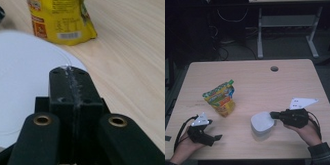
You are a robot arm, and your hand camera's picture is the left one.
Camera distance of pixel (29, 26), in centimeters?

36.9 cm

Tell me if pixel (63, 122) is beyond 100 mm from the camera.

no

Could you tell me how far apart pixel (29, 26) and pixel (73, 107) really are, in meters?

0.320 m

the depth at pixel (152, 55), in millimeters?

313 mm

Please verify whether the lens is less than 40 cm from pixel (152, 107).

yes

